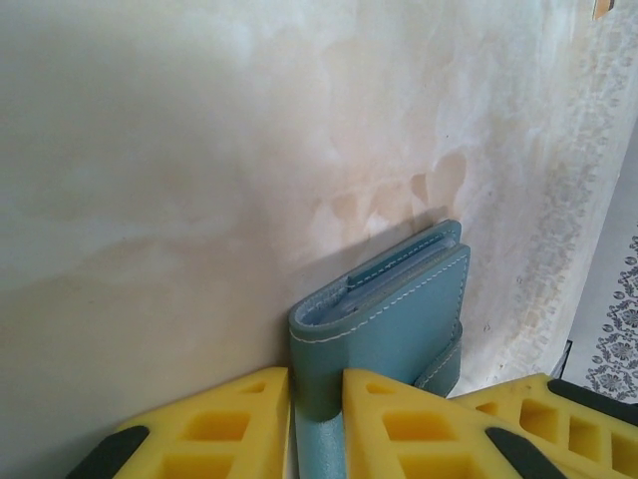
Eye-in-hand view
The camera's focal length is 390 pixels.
Measured from the camera, the folded teal card holder located at (400,309) is 10.2 cm away.
The spot at pixel (177,220) has a depth from the camera of 6.4 cm.
distance from the spot at pixel (250,150) to the folded teal card holder located at (400,309) is roughly 5.7 cm
Of the spot at pixel (414,315) and the spot at pixel (250,150), the camera is closer to the spot at pixel (250,150).
The range from the camera to the spot at pixel (355,129) is 9.1 cm.
Measured in 3D, the distance from the spot at pixel (249,307) to the spot at pixel (414,315) is 5.1 cm.
The camera is separated from the spot at pixel (249,307) by 8.1 cm.
